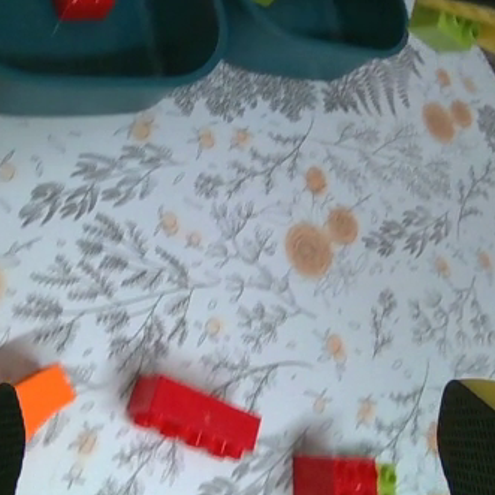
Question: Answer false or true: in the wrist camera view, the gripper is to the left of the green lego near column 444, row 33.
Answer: true

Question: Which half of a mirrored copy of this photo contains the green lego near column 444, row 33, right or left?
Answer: left

